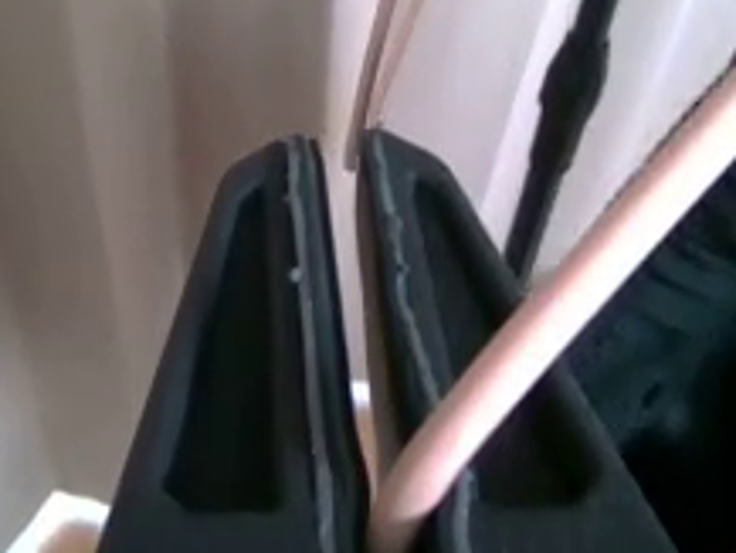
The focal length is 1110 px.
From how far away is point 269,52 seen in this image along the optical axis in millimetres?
854

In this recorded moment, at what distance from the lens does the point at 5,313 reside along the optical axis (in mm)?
953

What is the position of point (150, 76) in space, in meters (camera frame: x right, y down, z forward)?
(-0.164, -0.152, 0.817)

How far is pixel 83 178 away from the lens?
0.87 metres

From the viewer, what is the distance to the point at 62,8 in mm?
739

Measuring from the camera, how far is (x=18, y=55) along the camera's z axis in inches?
29.65

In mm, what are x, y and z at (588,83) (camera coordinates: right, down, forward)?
(133, -118, 684)

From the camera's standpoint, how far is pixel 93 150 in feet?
2.78

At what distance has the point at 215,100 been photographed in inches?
34.13

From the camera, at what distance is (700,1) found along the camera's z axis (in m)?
1.09

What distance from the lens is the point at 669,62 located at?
114.0 centimetres
